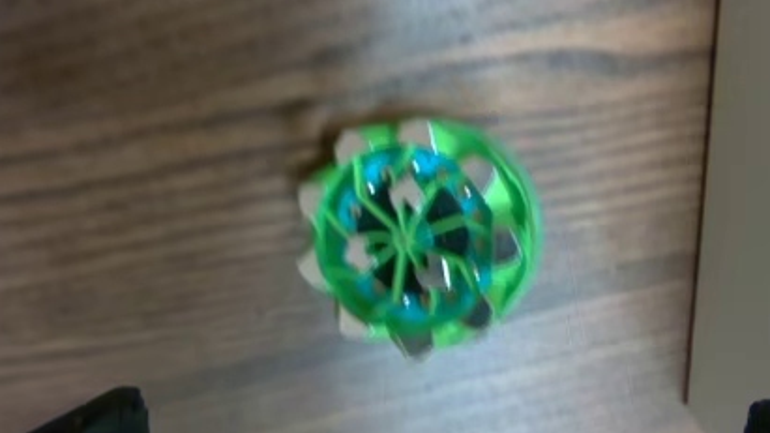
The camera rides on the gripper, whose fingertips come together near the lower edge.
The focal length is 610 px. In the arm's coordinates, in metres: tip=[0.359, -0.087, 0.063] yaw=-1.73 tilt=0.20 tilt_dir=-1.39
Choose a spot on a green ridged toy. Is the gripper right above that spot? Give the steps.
Green ridged toy: pixel (422, 212)
Where the gripper would land: (412, 296)
Offset right in the image ≈ 0.002 m
Offset up in the image ≈ 0.018 m
Image right, in the arm's axes = (cos(yaw), sin(yaw)) = (cos(-1.73), sin(-1.73)) = (-0.159, -0.987)
Image up, in the arm's axes = (-sin(yaw), cos(yaw)) = (0.987, -0.159)
Move = offset right × image right + offset up × image up = 0.002 × (-0.159, -0.987) + 0.018 × (0.987, -0.159) = (0.017, -0.005) m
Target = tip + move = (0.359, -0.087) + (0.017, -0.005) = (0.376, -0.092) m
Distance to move = √(0.017² + (-0.005)²) = 0.018 m
Lined up (within 0.02 m)? 0.018 < 0.02, so yes
